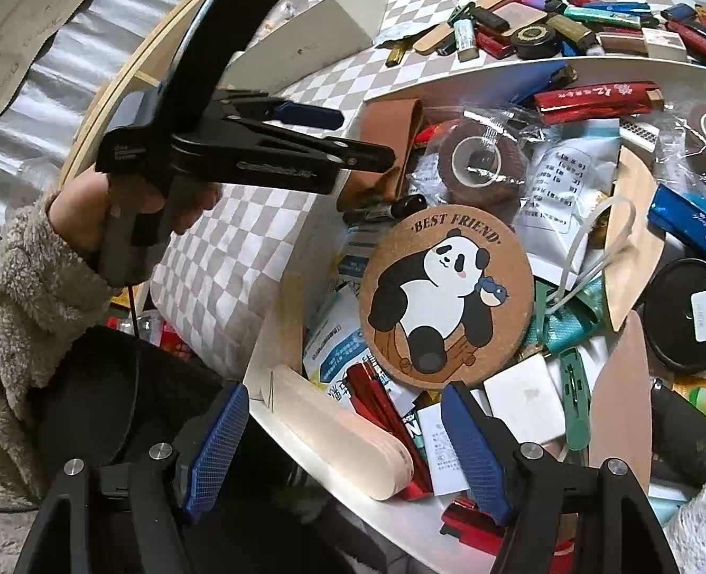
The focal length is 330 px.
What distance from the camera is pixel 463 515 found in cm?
11.5

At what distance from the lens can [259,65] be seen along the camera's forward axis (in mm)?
488

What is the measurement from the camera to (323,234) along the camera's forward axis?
0.252 m

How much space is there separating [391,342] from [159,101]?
0.168 m

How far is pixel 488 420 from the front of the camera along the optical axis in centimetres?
8.4

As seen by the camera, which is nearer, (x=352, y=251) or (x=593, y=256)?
(x=593, y=256)

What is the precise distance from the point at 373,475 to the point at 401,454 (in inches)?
0.71

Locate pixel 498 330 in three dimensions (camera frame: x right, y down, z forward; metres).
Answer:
(0.066, 0.019, 0.138)

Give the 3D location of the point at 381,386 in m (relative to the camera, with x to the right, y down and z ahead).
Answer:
(0.016, 0.053, 0.169)

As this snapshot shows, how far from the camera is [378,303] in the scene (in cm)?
18.1

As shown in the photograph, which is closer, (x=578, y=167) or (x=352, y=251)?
(x=578, y=167)

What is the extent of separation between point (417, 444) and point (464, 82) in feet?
0.775

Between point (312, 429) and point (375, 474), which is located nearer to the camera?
point (375, 474)

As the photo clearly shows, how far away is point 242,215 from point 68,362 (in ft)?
0.930

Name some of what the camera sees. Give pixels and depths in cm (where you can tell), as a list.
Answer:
- panda coaster (449,297): 15.6 cm
- pouch (389,123): 22.4 cm
- box (323,17)
- fleece sleeve (0,334)

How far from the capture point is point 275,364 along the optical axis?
0.233 m

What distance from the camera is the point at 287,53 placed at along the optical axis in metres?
0.456

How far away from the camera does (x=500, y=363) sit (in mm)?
134
